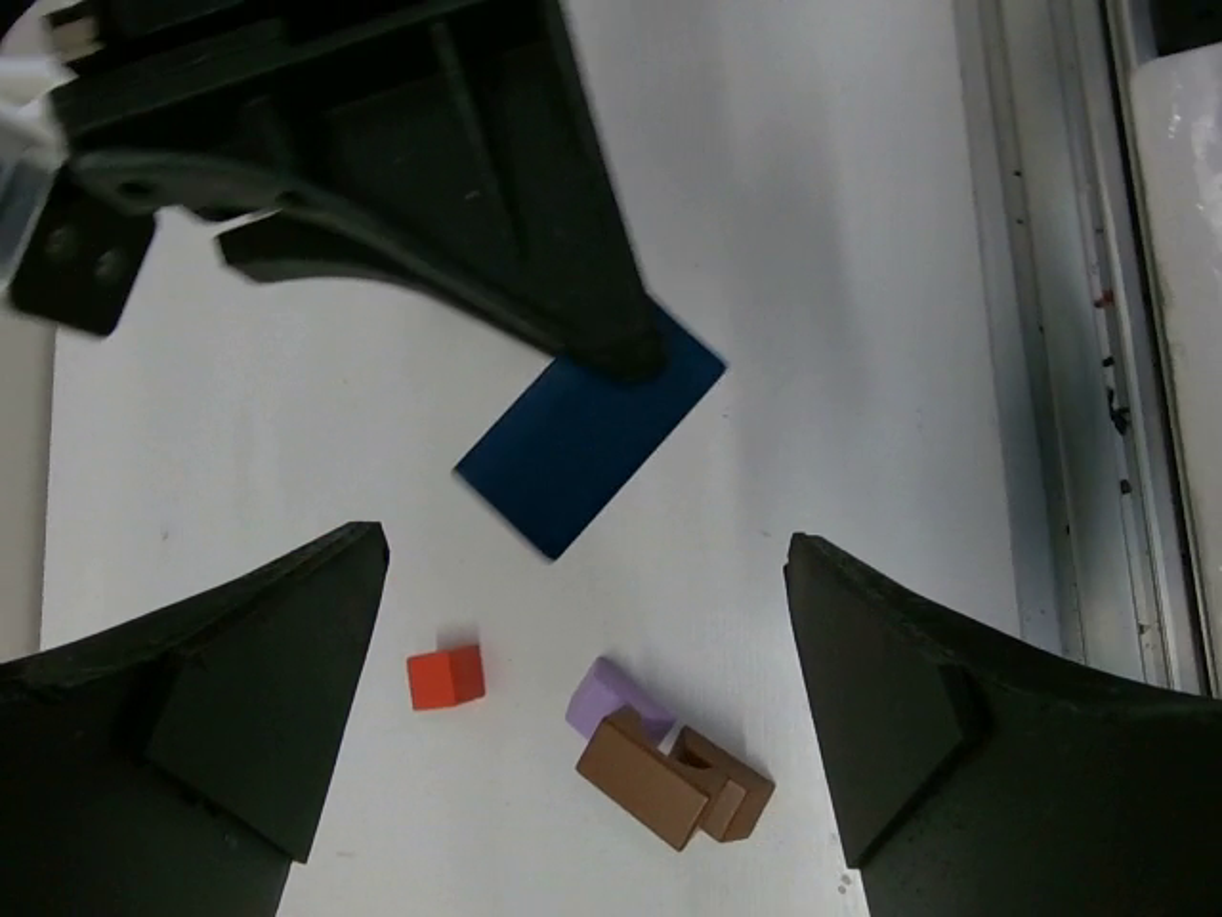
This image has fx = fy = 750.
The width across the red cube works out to 3.9 cm.
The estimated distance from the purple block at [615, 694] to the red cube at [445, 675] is 9.6 cm.
